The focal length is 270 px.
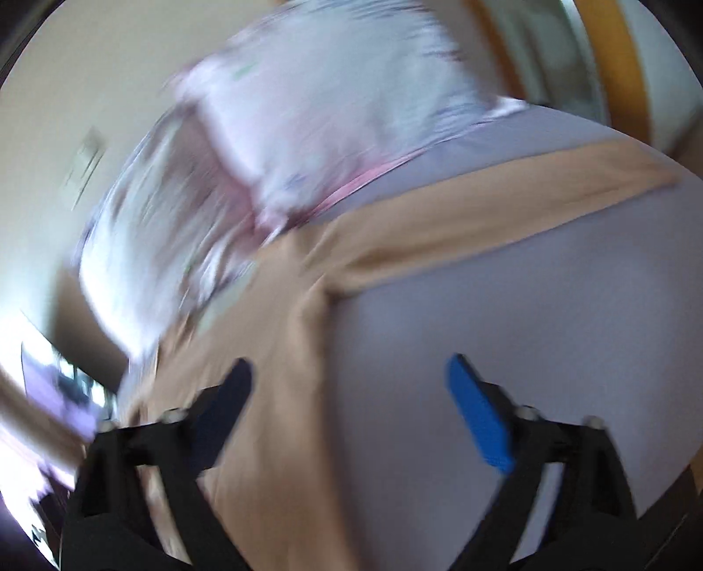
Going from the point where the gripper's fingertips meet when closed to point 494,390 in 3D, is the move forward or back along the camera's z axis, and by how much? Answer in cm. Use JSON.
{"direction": "back", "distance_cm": 4.9}

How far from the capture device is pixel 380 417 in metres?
0.17

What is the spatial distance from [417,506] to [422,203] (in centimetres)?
29.2

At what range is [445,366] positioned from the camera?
174 mm

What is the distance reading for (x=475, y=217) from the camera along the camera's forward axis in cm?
23.8

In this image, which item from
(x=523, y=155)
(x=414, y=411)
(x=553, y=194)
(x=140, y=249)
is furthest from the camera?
(x=140, y=249)

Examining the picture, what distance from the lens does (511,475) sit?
4.5cm

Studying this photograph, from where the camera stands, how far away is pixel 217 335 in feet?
1.17

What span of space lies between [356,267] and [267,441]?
18.5cm

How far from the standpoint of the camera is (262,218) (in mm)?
411

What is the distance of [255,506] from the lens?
0.525 ft

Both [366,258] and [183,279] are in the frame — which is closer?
[366,258]

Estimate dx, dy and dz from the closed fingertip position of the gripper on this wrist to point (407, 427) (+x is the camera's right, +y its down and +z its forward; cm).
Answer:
(3.6, 5.6, 3.1)

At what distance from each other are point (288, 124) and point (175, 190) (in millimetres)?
206

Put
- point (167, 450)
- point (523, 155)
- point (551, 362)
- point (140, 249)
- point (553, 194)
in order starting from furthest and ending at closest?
point (140, 249) > point (523, 155) > point (553, 194) > point (551, 362) > point (167, 450)

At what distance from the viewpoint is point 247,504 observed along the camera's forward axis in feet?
0.54

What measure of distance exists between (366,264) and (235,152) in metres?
0.27

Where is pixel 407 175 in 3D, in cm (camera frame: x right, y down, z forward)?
(8.0, -16.2, 35.5)

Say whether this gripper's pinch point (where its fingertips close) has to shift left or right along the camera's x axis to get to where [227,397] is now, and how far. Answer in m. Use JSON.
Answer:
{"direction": "left", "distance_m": 0.047}

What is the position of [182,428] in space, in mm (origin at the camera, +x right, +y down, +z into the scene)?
(-52, 43, 63)

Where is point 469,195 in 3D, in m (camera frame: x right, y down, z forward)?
(0.128, -0.101, 0.261)

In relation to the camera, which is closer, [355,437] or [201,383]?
[355,437]

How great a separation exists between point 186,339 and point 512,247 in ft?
1.60

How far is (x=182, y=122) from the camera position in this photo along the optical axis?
12.23 inches

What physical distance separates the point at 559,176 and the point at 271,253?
0.39m

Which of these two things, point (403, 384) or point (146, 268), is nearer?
point (403, 384)

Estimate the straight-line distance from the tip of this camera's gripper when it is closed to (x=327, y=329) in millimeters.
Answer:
128
